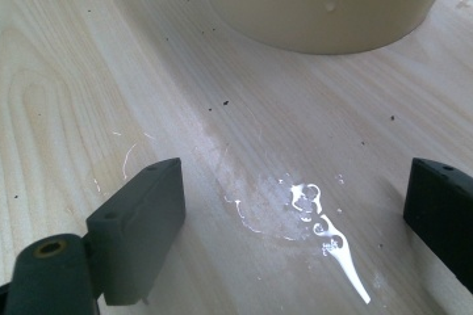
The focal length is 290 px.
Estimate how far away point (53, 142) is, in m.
0.12
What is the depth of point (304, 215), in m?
0.10
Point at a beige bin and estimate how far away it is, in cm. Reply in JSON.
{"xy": [313, 26], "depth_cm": 12.9}
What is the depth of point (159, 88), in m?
0.13
